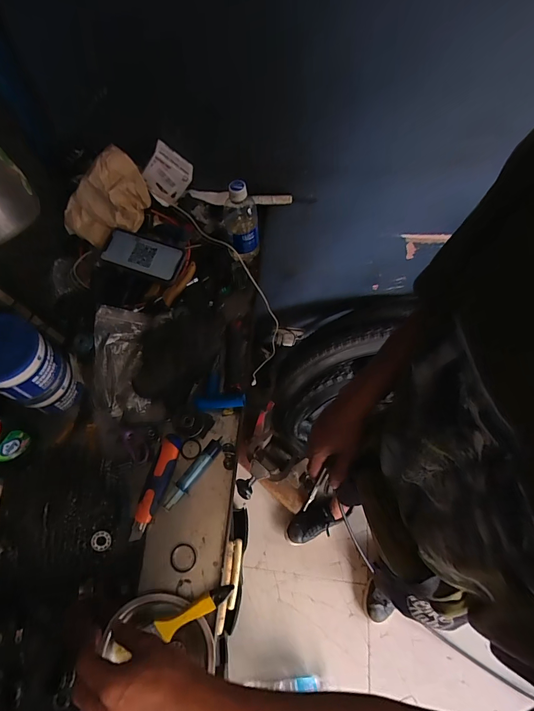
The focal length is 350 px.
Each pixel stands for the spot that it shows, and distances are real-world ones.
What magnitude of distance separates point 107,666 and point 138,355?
0.423 metres

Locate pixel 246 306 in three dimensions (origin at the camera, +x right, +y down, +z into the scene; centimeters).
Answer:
(-4.4, -9.3, 70.6)

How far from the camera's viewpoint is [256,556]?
4.114 ft

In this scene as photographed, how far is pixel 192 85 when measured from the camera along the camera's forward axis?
620mm

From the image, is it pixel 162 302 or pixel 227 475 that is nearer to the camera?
pixel 227 475

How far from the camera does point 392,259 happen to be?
37.61 inches

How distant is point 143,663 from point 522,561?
13.66 inches

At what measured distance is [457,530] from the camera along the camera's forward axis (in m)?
0.320

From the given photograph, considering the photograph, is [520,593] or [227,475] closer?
[520,593]

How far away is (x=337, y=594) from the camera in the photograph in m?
1.230

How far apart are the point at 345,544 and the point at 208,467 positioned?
97.5cm

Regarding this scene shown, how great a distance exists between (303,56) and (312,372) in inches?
28.45

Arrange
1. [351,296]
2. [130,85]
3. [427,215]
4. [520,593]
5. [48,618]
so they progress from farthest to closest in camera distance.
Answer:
[351,296] > [427,215] > [130,85] > [48,618] > [520,593]

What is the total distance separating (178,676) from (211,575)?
17.8 centimetres

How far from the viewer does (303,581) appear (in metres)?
1.238

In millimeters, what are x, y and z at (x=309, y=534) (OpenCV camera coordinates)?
(144, 645, 1247)

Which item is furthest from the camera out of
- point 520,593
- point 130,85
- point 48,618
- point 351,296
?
point 351,296

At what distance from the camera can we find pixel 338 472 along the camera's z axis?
0.591 meters

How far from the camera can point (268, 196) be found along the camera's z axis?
77.9cm

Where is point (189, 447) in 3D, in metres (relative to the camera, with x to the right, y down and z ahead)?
(-0.133, 0.157, 0.580)

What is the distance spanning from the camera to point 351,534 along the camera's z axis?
1.314 m

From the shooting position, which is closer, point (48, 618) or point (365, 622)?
point (48, 618)

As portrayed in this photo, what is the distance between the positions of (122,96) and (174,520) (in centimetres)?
71.5
